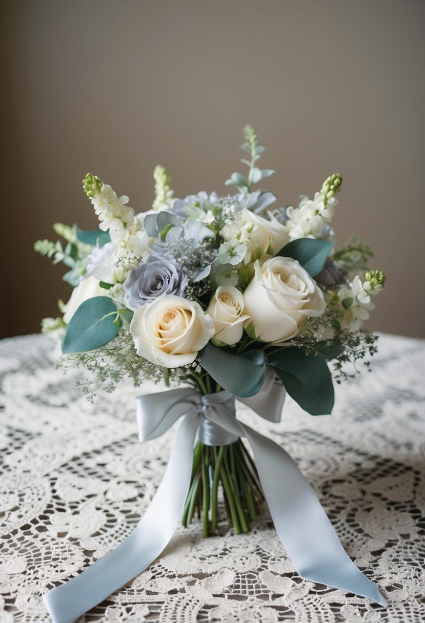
[request] Is the small white flower cluster seen at (119, 236) more than 20 millimetres wide, edge to edge? Reply YES or NO.
[reply] YES
[request] Quick question, how long is the small white flower cluster seen at (119, 236)? Tell me briefly.
[reply] I'd put the small white flower cluster seen at (119, 236) at 92 millimetres.
[request] Ignore everything else; how wide is the wedding bouquet seen at (216, 303)? Tell me briefly.
[reply] roughly 288 millimetres
[request] How wide do my fingers need to spread to hold the flower stem seen at (205, 492)? Tell me briefly.
[reply] I'd say 5 millimetres.
[request] To grasp the ribbon tail seen at (305, 521), what opening width is needed? Tell me briefly.
[reply] 42 millimetres, roughly.
[request] Find the distance between the flower stem seen at (205, 492) and the camera. Tell me briefly.
[reply] 770 millimetres.
[request] I want to know how far the small white flower cluster seen at (119, 236) is from the camera. Tell me briefly.
[reply] Maybe 706 millimetres.
